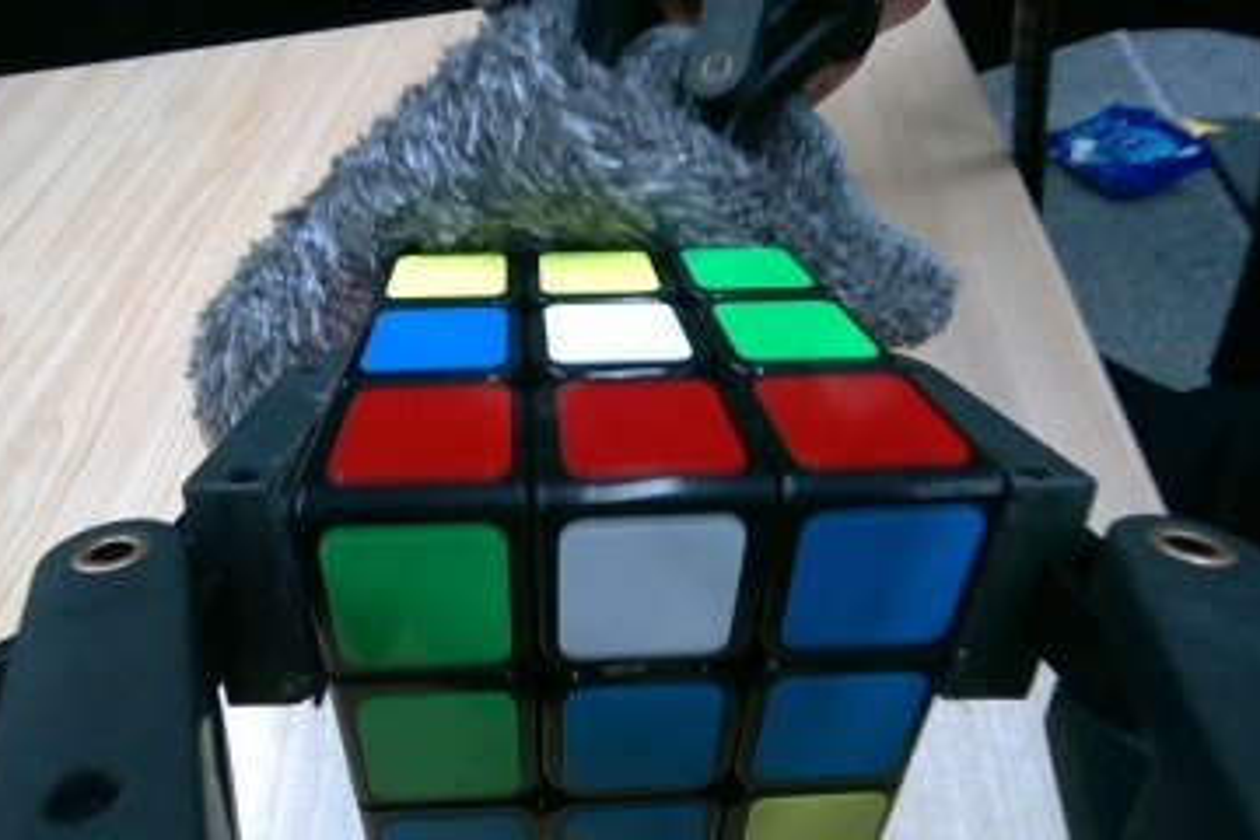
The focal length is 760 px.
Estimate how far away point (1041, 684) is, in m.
0.174
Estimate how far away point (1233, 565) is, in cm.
6.7
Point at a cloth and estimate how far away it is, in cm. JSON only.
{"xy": [565, 159], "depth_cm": 11.5}
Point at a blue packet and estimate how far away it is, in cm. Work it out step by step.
Pixel: (1125, 148)
Endpoints: (1077, 174), (1182, 128)
Size in pixels = √((1182 − 1077)² + (174 − 128)²) = 115 px
Real size ≈ 16.8 cm
Depth = focal length × real size / size in pixels = 760 × 16.8 / 115 = 111.0 cm
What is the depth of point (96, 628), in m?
0.063
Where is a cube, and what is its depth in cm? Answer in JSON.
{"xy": [635, 526], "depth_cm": 6.8}
